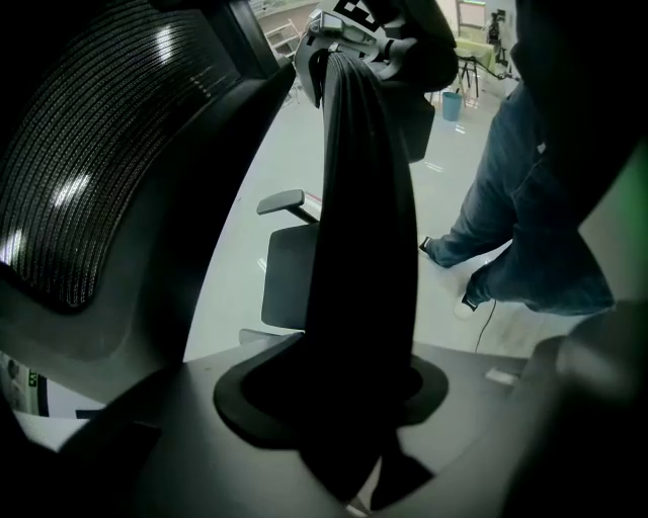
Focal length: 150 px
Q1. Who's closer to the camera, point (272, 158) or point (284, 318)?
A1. point (284, 318)

